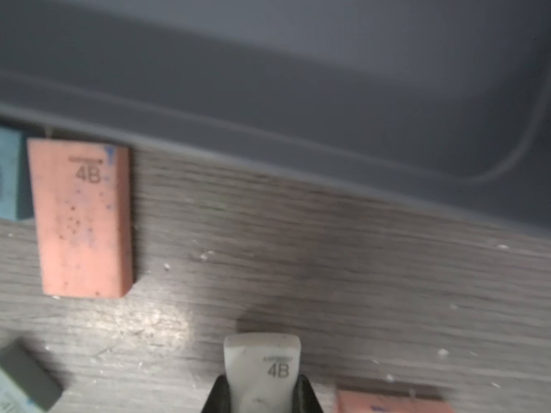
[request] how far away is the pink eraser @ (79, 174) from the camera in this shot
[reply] About 7.7 centimeters.
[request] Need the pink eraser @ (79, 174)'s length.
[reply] About 4.3 centimeters.
